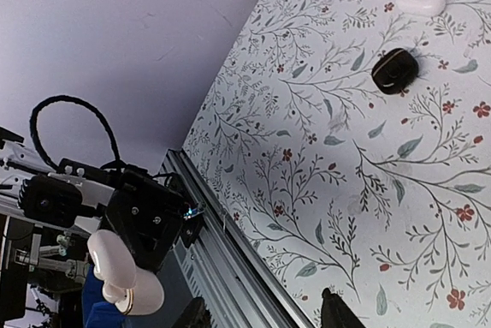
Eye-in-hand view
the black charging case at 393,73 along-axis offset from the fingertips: 22.7 centimeters.
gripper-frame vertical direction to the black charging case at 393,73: Up.
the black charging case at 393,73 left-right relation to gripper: Right.
